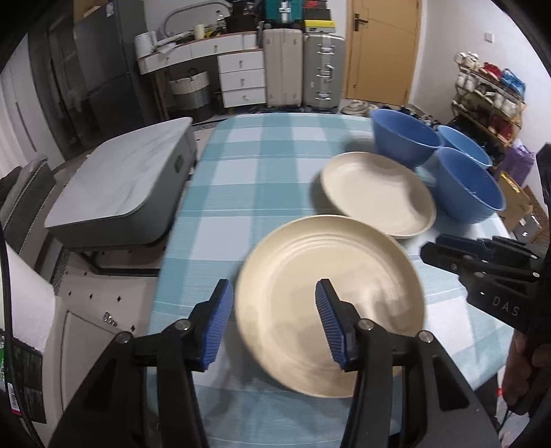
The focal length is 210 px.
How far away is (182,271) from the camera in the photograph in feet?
0.793

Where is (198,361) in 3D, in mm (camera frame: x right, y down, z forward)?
(-26, 46, 60)

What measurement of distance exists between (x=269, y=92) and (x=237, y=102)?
0.880ft

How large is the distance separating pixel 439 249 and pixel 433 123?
217.0cm

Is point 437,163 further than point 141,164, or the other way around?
point 141,164

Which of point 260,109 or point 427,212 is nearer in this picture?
point 427,212

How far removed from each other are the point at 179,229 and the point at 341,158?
11.41 inches

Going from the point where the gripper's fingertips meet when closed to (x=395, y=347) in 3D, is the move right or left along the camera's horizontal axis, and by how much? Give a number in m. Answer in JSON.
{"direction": "right", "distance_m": 0.046}

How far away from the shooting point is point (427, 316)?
0.628 feet

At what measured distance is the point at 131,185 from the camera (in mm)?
500

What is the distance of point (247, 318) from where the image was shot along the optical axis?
0.180 metres

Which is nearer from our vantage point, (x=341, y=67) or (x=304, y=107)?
(x=341, y=67)

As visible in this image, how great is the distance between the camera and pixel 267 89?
142.3 centimetres

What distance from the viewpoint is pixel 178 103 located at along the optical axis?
4.653 ft

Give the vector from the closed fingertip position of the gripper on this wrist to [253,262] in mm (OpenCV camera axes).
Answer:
(-20, -1, 82)

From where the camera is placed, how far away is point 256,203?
31.0 cm

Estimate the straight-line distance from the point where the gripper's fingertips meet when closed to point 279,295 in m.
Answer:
0.092

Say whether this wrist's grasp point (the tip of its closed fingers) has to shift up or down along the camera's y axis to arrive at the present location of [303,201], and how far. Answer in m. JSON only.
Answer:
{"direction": "up", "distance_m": 0.077}

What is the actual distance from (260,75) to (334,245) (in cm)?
162.4

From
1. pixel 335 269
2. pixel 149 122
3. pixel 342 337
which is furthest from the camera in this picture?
pixel 149 122

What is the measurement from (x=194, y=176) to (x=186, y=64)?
1958mm

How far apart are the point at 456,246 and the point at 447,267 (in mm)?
32

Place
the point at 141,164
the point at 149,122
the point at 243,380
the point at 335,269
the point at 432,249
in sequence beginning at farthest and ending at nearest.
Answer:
the point at 149,122 > the point at 141,164 > the point at 335,269 > the point at 243,380 > the point at 432,249

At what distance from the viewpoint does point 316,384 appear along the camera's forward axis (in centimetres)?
14.5

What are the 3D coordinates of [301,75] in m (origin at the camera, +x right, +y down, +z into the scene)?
(0.216, -1.204, 1.335)

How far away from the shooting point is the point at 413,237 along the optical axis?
26.3cm

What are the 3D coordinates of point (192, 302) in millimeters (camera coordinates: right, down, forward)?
(-92, 83, 216)
